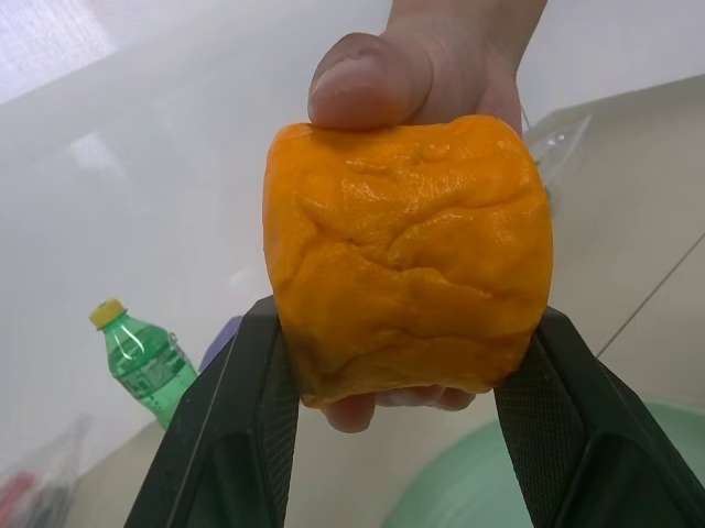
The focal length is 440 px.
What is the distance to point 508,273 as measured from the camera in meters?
0.071

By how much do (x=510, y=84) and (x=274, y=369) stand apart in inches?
5.74

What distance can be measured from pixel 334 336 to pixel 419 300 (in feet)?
0.051

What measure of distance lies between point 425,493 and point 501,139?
0.677 feet

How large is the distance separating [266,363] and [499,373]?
41 millimetres

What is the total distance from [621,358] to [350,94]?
24.9cm

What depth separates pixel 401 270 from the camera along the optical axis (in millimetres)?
72

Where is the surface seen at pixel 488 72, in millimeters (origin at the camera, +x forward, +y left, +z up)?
(152, -48, 68)

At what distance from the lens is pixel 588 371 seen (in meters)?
0.068

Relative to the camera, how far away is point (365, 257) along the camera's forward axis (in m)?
0.072

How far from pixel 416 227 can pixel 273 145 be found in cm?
3.2

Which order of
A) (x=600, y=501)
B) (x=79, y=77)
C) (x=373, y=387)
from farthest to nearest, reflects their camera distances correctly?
(x=79, y=77), (x=373, y=387), (x=600, y=501)

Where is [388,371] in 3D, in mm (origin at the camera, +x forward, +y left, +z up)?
(79, -7, -19)

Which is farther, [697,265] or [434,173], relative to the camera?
[697,265]

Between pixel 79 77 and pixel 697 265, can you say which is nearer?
pixel 697 265

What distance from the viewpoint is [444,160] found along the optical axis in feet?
0.251

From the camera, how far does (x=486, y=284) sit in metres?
0.072

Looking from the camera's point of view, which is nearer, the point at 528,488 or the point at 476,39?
the point at 528,488

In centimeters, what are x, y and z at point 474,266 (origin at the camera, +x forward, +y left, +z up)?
(7.1, -2.0, 0.0)

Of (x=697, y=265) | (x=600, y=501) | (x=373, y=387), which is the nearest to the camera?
(x=600, y=501)

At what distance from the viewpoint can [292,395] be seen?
0.269 ft

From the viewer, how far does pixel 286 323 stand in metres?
0.076

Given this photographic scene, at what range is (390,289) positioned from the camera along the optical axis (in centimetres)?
7.2
